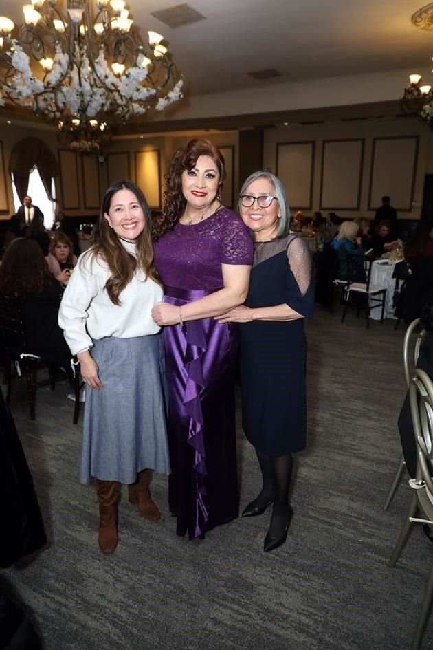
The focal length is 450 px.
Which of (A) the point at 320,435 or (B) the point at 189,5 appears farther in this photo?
(B) the point at 189,5

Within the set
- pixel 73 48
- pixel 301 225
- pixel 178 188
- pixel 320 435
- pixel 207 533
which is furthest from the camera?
pixel 301 225

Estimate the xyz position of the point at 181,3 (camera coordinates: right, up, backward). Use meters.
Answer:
(-0.37, 3.31, -4.67)

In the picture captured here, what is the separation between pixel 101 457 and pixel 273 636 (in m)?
0.92

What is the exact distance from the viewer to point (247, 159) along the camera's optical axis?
37.8 feet

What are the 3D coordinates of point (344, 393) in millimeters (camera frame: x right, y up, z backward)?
(1068, -567, -3773)

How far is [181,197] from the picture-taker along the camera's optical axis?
67.8 inches

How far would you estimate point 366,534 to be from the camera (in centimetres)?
213

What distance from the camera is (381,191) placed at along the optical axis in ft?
35.4

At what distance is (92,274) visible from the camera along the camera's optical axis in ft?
5.50

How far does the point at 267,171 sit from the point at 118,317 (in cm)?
83

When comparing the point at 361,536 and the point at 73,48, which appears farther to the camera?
the point at 73,48

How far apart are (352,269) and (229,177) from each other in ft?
24.1

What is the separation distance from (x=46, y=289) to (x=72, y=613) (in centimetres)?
205

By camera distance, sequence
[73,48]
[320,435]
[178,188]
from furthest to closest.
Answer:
[73,48] > [320,435] > [178,188]

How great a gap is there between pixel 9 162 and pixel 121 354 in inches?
442

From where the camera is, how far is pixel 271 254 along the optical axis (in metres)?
1.76

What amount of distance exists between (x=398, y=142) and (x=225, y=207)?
10307 mm

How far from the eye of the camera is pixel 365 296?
631 cm

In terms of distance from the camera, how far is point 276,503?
206cm

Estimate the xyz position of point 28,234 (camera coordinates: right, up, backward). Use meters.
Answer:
(-2.87, 1.38, -6.91)

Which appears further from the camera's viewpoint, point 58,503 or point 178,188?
point 58,503

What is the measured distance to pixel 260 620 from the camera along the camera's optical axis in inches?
66.1
